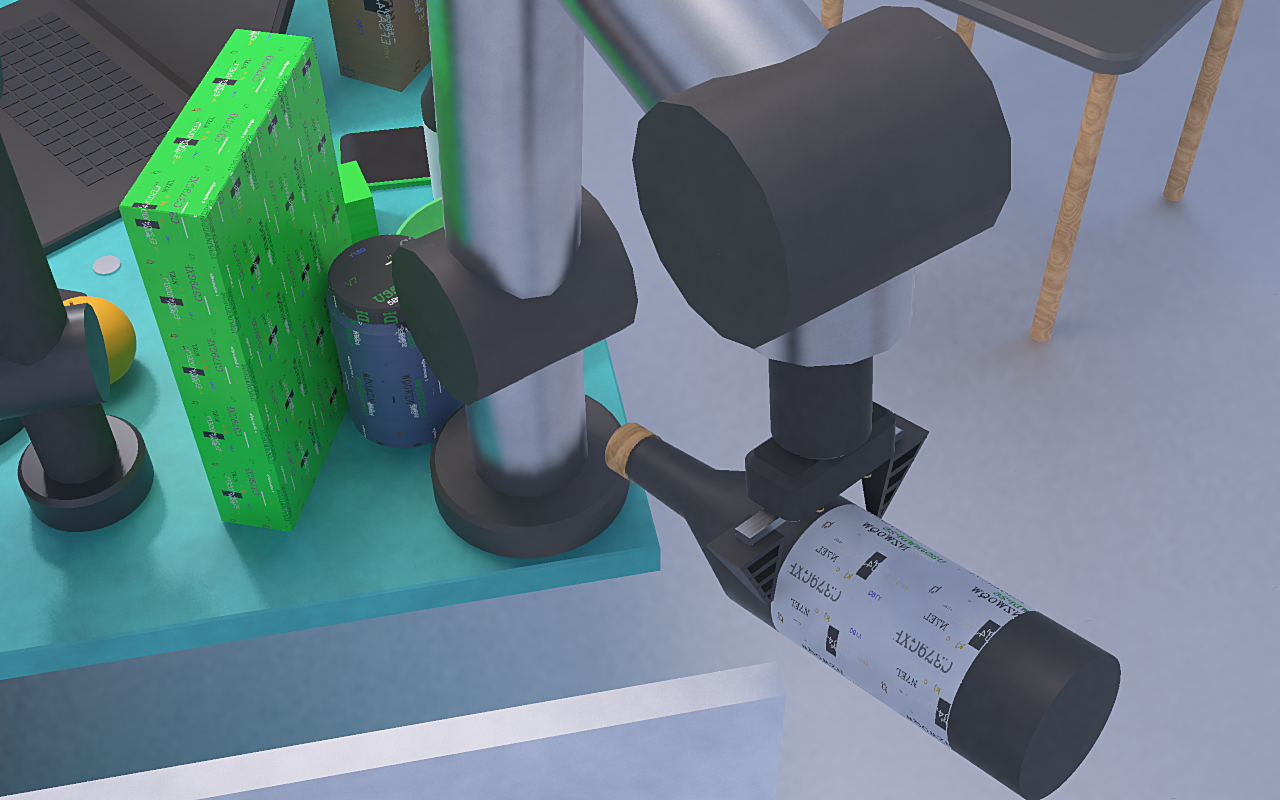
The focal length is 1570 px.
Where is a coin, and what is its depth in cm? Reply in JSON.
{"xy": [106, 265], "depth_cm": 130.3}
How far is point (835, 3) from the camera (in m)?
2.016
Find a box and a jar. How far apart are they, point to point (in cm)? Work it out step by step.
Box: at (249, 272), depth ≈ 97.2 cm
Jar: at (382, 350), depth ≈ 108.3 cm
Difference in the image plane ≈ 7.8 cm
Depth difference = 108.3 − 97.2 = 11.1 cm
Straight-line distance = √(difference in the image plane² + depth difference²) = √(7.8² + 11.1²) = 13.6 cm
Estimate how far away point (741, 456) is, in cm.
198.6
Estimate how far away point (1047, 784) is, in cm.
71.7
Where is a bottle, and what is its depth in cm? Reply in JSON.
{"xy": [904, 624], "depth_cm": 72.6}
